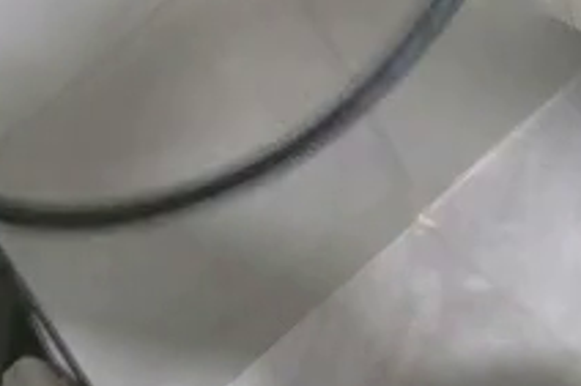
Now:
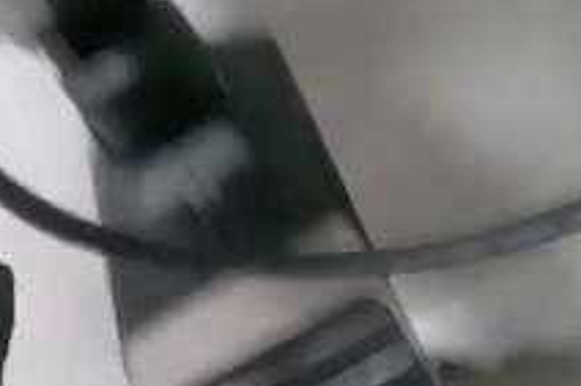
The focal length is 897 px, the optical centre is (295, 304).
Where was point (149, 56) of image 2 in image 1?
out of view
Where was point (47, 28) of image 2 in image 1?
out of view
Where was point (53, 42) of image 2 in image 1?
out of view
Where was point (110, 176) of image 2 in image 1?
out of view
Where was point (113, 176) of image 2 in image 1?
out of view
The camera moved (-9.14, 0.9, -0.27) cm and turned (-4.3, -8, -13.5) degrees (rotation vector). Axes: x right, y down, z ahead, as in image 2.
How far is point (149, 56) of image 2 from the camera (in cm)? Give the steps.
In image 1: out of view, so can't triangulate
Depth by eye: about 50.2 cm
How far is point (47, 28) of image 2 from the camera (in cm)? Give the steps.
In image 1: out of view, so can't triangulate
Depth by eye: about 47.3 cm
